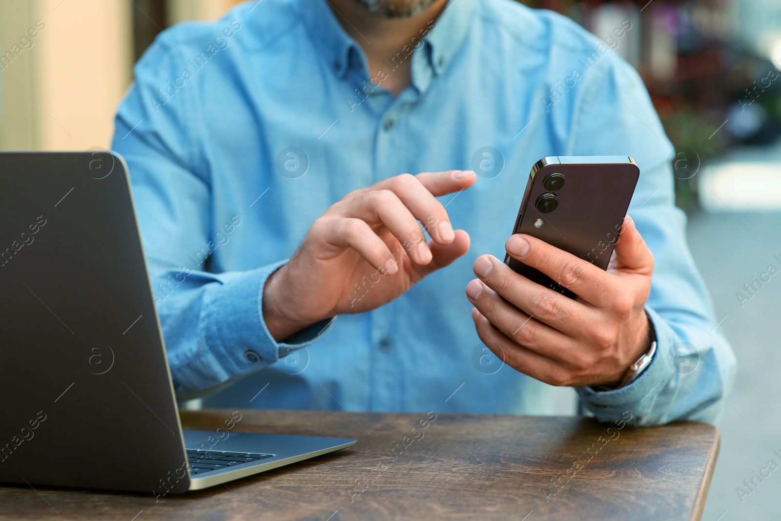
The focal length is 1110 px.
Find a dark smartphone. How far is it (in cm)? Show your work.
Location: (575, 208)
Edge pixels: (522, 274), (620, 156)
Apparent size = √((620 - 522)² + (274 - 156)²) = 153 px
Physical size ≈ 13.8 cm
Distance from the camera = focal length × physical size / apparent size = 1110 × 13.8 / 153 = 100.1 cm
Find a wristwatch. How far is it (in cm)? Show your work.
Location: (636, 365)
Edge pixels: (612, 390), (655, 330)
Apparent size = √((655 - 612)² + (390 - 330)²) = 74 px
Physical size ≈ 7.4 cm
Distance from the camera = focal length × physical size / apparent size = 1110 × 7.4 / 74 = 111.0 cm
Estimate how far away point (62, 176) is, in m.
0.829
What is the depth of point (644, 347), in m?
1.129
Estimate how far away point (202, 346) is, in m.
1.194
